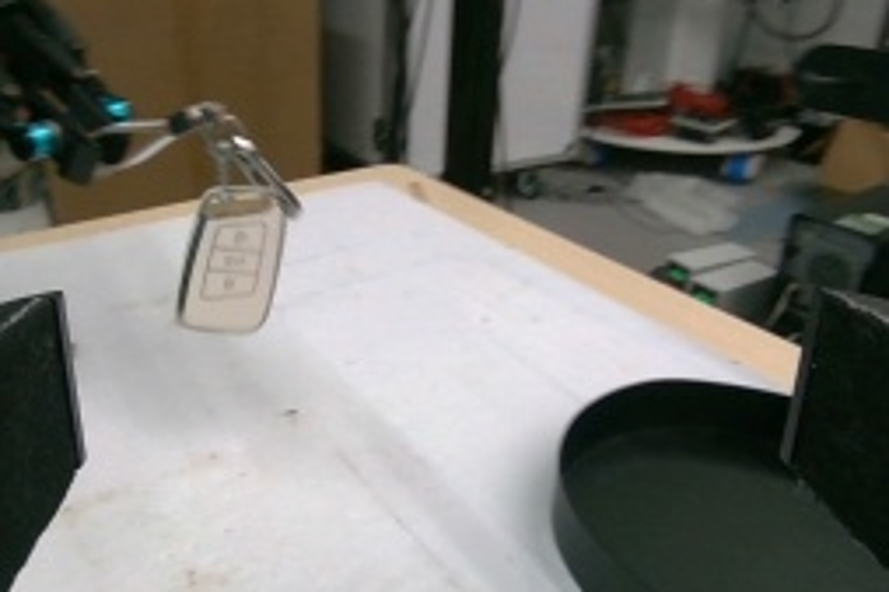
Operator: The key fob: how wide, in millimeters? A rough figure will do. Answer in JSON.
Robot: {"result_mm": 36}
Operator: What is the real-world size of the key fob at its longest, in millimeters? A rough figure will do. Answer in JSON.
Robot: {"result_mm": 60}
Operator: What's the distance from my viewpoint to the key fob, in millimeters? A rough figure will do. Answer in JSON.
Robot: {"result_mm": 313}
